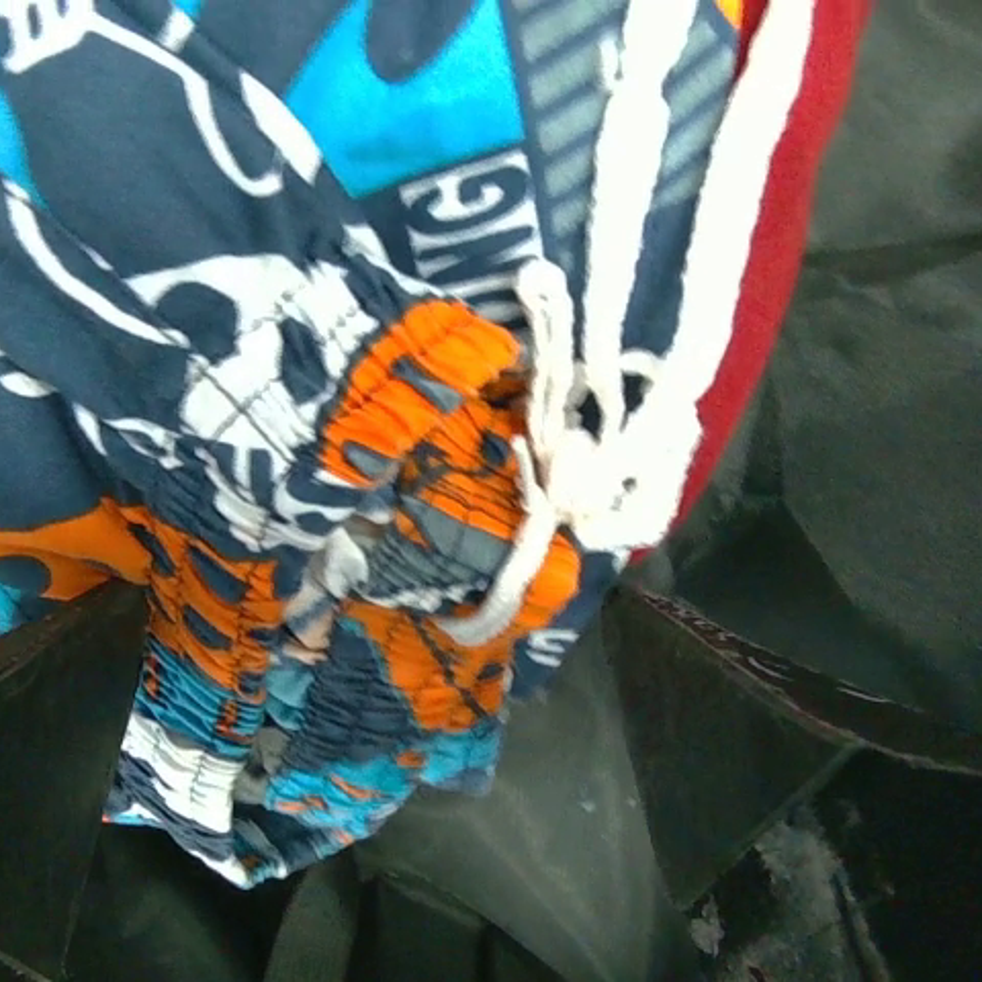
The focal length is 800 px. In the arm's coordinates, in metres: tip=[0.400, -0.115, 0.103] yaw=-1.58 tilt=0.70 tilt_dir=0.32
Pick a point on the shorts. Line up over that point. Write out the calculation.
Shorts: at (340, 594)
Going straight down, the gripper lands at: (373, 601)
Gap right in the image ≈ 0.003 m
Gap up in the image ≈ 0.011 m
Image right, in the arm's axes = (cos(yaw), sin(yaw)) = (cos(-1.58), sin(-1.58)) = (-0.009, -1.000)
Image up, in the arm's axes = (-sin(yaw), cos(yaw)) = (1.000, -0.009)
Move = gap right · image right + gap up · image up = 0.003 · (-0.009, -1.000) + 0.011 · (1.000, -0.009) = (0.011, -0.003) m
Target = tip + move = (0.400, -0.115) + (0.011, -0.003) = (0.411, -0.118) m
Length of the move = √(0.011² + (-0.003)²) = 0.011 m
Lined up already (within 0.02 m)? 0.011 < 0.02, so yes
